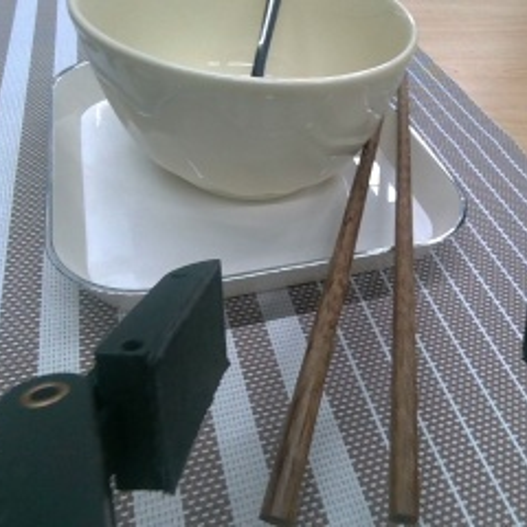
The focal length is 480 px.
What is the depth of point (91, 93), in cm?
22.2
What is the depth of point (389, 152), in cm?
23.1
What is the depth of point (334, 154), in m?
0.171
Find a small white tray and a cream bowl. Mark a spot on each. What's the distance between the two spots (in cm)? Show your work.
Small white tray: pixel (137, 225), depth ≈ 17.8 cm
Cream bowl: pixel (253, 137), depth ≈ 15.0 cm
Difference in the image plane ≈ 5.4 cm
Depth difference = 17.8 - 15.0 = 2.8 cm
Straight-line distance = √(difference in the image plane² + depth difference²) = √(5.4² + 2.8²) = 6.1 cm
